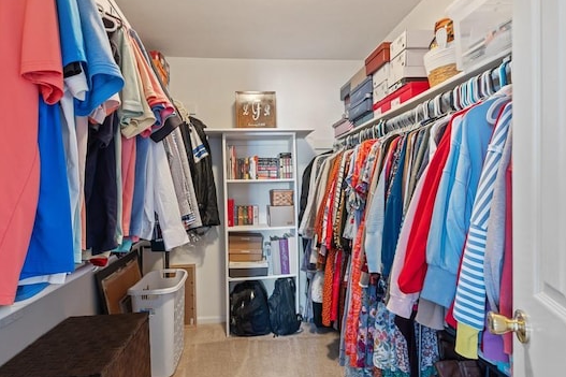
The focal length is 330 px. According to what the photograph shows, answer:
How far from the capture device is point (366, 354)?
5.52 feet

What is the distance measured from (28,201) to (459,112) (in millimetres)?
1275

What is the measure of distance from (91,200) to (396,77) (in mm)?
1652

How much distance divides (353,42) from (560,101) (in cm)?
248

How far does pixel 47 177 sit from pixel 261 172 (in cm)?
213

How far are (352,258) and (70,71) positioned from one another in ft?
4.80

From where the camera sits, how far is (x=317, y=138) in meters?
3.04

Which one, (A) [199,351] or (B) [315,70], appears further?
(B) [315,70]

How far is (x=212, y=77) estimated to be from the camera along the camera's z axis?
2.92 meters

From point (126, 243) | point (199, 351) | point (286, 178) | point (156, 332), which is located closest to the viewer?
point (126, 243)

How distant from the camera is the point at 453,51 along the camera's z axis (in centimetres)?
150

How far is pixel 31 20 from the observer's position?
26.3 inches

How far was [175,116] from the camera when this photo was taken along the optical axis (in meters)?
1.28

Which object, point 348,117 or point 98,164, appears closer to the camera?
point 98,164

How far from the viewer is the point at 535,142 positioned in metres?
0.58

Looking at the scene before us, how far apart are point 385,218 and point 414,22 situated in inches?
62.8

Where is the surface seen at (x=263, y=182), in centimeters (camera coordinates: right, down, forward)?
(-17, -5, 281)

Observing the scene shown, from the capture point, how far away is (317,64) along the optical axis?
3.06m

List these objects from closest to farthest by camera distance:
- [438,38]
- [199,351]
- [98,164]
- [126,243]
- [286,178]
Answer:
[98,164], [126,243], [438,38], [199,351], [286,178]

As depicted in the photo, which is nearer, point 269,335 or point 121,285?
point 121,285

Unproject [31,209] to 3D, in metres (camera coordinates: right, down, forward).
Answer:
(-0.51, 0.04, 0.65)

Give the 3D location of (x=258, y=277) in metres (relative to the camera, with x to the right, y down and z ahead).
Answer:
(-0.21, 0.74, 2.65)

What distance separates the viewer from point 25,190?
0.64m
